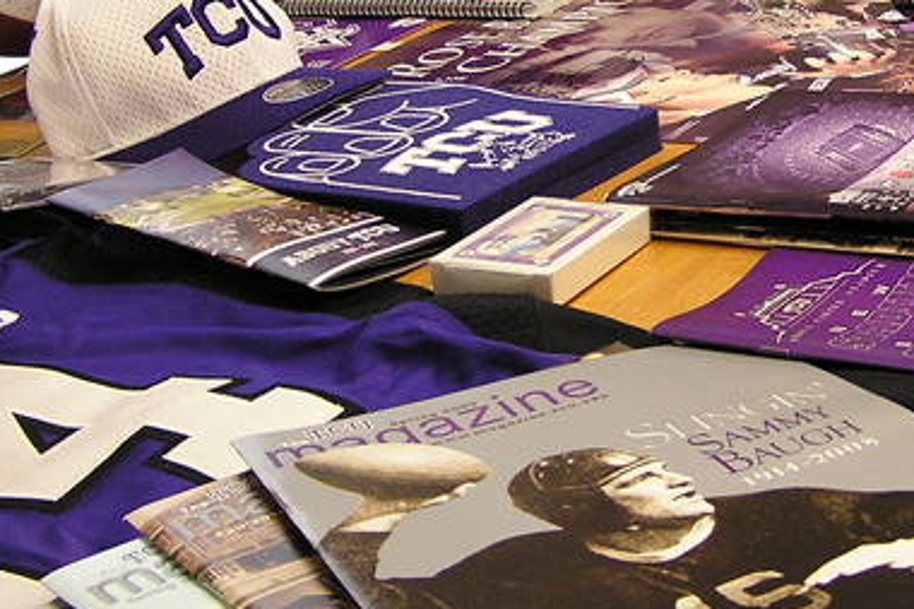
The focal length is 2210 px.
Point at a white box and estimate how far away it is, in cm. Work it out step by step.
Location: (542, 249)
Edges: (431, 275), (650, 225)
Span in the image = √((650 − 431)² + (275 − 225)²) = 225 px
True span ≈ 12.0 cm
Distance = focal length × true span / span in the image = 2210 × 12.0 / 225 = 117.9 cm
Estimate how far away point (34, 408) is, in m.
1.100
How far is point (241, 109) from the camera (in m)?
1.366
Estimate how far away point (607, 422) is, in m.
1.012
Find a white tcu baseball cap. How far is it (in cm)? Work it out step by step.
Location: (167, 63)
Edges: (30, 63), (378, 75)
Span in the image = √((378 − 30)² + (75 − 63)²) = 348 px
True span ≈ 21.5 cm
Distance = focal length × true span / span in the image = 2210 × 21.5 / 348 = 136.5 cm
